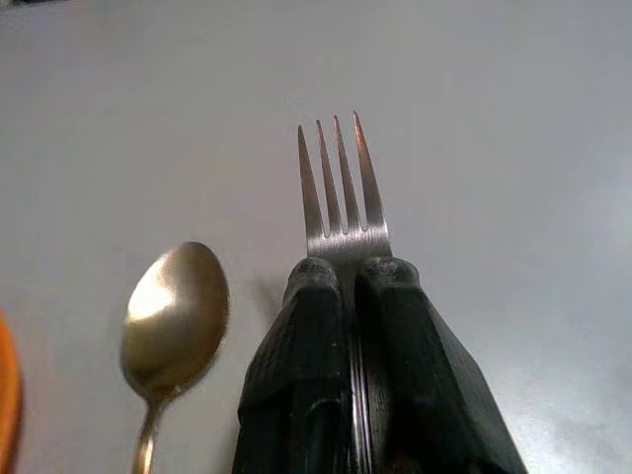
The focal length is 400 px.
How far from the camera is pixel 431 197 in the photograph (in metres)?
0.189

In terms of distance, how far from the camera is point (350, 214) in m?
0.118

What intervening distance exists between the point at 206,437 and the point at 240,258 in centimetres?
6.9

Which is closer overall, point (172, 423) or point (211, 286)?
point (172, 423)

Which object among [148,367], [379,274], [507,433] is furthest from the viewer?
[148,367]

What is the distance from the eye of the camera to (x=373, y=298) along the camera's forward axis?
0.255 feet

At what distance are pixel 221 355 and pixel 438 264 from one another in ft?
0.292

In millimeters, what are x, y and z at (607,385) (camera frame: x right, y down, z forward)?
(87, 45, 123)

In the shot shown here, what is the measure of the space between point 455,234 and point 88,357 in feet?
0.496

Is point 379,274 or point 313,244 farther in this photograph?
point 313,244

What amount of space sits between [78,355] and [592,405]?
0.567 feet

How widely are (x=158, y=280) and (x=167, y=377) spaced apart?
4.2 centimetres

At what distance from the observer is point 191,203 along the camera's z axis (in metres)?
0.204

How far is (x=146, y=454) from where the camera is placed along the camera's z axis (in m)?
0.120

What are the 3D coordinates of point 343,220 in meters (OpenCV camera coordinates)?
(0.006, -0.005, 0.119)

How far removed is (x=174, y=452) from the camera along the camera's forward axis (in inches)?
4.74

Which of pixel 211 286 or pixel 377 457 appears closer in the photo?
pixel 377 457

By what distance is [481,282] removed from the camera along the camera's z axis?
0.153m

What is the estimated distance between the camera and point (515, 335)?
137 mm

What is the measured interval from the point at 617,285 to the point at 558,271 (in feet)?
0.065

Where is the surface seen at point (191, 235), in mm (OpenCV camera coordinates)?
(-60, -2, 183)

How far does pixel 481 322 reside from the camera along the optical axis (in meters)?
0.142

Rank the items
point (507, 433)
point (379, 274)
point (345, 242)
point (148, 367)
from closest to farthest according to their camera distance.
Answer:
point (507, 433) < point (379, 274) < point (345, 242) < point (148, 367)
